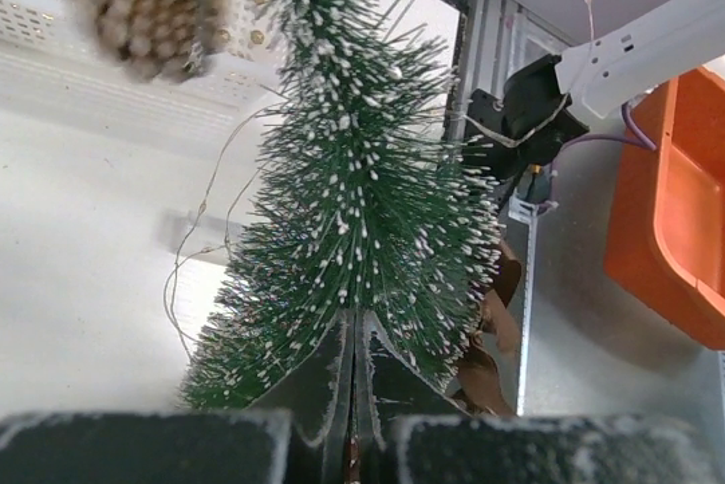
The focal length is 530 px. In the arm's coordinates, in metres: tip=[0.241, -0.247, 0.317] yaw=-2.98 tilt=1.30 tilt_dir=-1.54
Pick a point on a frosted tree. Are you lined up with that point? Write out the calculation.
Frosted tree: at (375, 224)
Going straight down, the gripper lands at: (197, 417)
Offset right in the picture: about -0.001 m
Offset up in the picture: about 0.023 m
Picture right, in the arm's axes = (cos(yaw), sin(yaw)) = (cos(-2.98), sin(-2.98)) = (-0.987, -0.161)
Picture up, in the arm's axes = (-sin(yaw), cos(yaw)) = (0.161, -0.987)
Move = offset right * picture right + offset up * picture up = -0.001 * (-0.987, -0.161) + 0.023 * (0.161, -0.987) = (0.005, -0.023) m
Target = tip + move = (0.241, -0.247) + (0.005, -0.023) = (0.246, -0.270) m
Length of the move = sqrt(0.005^2 + (-0.023)^2) = 0.024 m
Lined up (within 0.02 m)? 0.024 >= 0.02, so no
